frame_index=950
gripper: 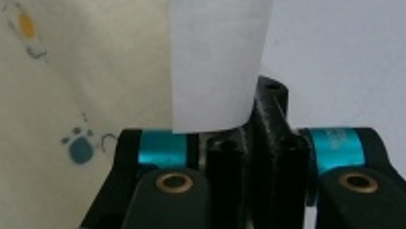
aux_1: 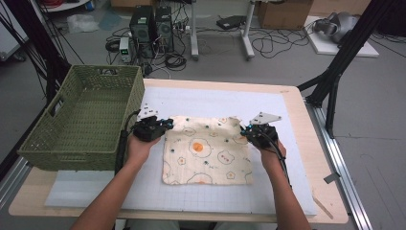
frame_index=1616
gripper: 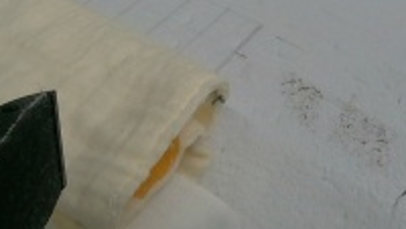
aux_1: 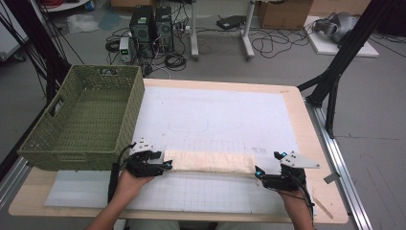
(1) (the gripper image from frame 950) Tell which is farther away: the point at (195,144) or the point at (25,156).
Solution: the point at (25,156)
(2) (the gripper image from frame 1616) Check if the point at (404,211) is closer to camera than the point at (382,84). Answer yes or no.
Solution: yes
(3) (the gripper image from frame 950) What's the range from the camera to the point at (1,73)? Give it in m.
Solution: 0.175 metres
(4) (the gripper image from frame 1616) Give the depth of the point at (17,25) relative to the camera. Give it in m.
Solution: 0.160 metres
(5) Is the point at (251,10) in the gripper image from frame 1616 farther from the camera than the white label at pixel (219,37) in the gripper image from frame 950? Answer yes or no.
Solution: yes
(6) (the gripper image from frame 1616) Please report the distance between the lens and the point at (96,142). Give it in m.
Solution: 0.132 metres
